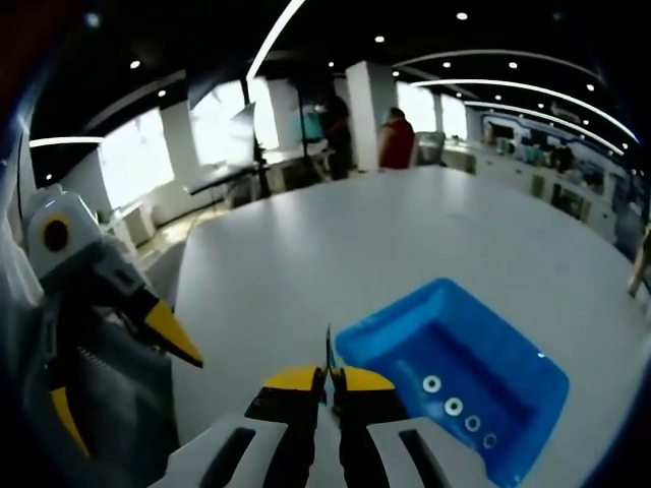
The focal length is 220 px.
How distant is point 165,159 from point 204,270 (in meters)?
4.00

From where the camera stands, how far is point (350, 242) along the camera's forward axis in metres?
0.37

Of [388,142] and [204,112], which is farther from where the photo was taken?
[204,112]

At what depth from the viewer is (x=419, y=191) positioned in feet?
1.94

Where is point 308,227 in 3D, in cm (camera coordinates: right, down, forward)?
(-4.0, -7.1, 44.4)

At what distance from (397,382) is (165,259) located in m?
0.91

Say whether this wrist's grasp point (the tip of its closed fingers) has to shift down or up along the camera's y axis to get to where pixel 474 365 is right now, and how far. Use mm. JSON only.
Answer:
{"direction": "down", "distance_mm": 35}

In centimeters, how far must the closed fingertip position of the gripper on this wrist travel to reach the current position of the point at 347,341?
2.3

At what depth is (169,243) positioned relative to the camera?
2382mm

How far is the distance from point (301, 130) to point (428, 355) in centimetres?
197.9

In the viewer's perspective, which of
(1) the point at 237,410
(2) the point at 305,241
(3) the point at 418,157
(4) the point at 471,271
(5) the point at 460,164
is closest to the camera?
(1) the point at 237,410

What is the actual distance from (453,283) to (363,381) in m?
0.14

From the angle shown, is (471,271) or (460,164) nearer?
(471,271)

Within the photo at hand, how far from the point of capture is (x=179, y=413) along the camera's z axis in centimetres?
13.3

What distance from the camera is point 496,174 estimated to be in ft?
5.67

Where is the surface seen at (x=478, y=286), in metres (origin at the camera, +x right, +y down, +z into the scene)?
(0.203, 0.034, 0.238)

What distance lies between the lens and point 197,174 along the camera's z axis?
3129 mm

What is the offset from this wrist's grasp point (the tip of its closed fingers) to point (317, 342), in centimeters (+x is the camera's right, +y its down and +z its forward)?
(-1.4, 2.0, 8.3)

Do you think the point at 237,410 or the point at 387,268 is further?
the point at 387,268

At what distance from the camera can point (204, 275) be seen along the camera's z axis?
13.20 inches

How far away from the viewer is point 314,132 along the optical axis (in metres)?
1.63

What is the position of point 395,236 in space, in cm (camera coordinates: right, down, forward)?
(12.1, -4.5, 37.3)

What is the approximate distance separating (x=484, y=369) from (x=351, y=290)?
0.18m

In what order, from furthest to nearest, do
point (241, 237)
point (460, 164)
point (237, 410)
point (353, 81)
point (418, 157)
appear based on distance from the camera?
point (353, 81), point (460, 164), point (418, 157), point (241, 237), point (237, 410)

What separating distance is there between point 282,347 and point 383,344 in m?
0.10

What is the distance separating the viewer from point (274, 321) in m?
0.24

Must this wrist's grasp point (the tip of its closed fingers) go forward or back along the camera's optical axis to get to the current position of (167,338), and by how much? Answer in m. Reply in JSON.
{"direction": "back", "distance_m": 0.028}
